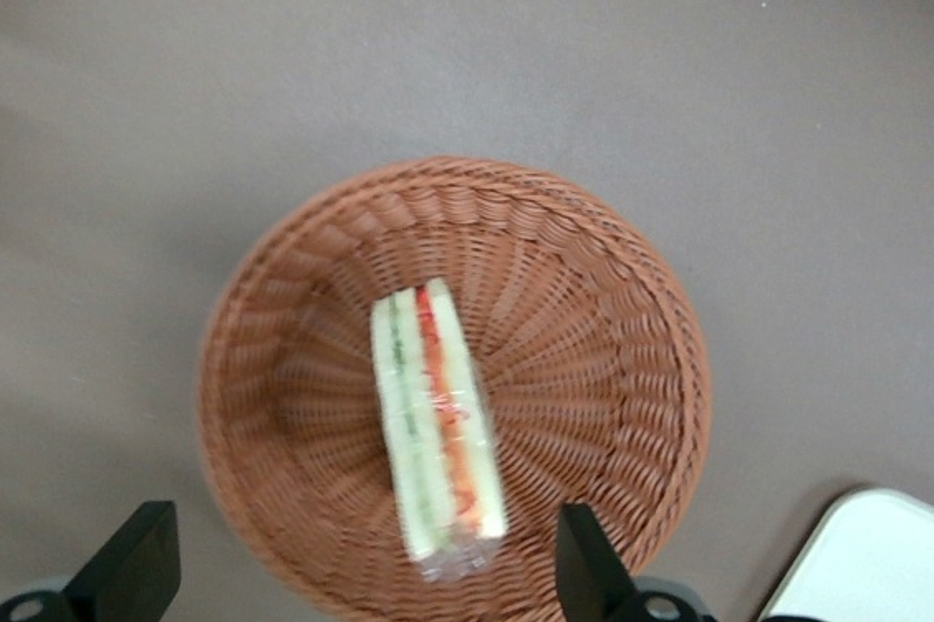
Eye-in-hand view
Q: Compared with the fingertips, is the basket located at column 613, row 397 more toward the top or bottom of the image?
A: Top.
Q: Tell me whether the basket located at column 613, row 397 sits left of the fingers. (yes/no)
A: No.
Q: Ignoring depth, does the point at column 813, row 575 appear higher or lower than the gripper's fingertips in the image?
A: Lower.
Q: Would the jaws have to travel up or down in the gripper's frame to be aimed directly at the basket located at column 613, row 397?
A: down
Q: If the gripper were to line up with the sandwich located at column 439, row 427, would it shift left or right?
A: right
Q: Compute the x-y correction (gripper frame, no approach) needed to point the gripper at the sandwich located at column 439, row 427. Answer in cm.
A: right: 2 / down: 3
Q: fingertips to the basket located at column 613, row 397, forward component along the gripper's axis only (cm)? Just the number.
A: 24
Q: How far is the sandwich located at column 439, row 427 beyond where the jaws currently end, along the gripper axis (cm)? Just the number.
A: 15
